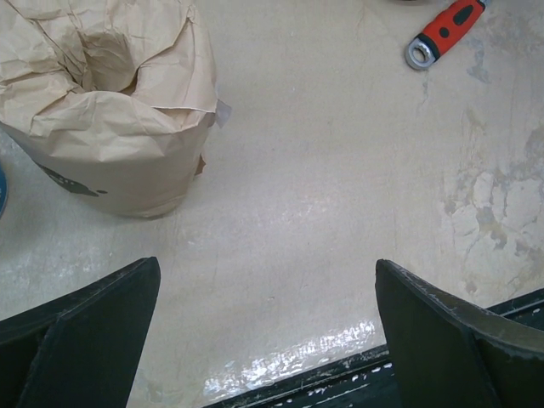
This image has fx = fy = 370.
distance from camera to pixel (514, 166) (cm) ... 39.8
pixel (198, 114) distance from lens (cm) ... 17.5
farther target (pixel (240, 314), pixel (172, 139)) ... pixel (240, 314)
range to pixel (365, 304) (cm) ... 31.8
d(pixel (240, 314), pixel (198, 114)) (cm) ... 17.1
viewer distance to pixel (78, 353) (cm) ... 8.9
pixel (365, 304) ↔ pixel (163, 313) distance (cm) ... 16.9
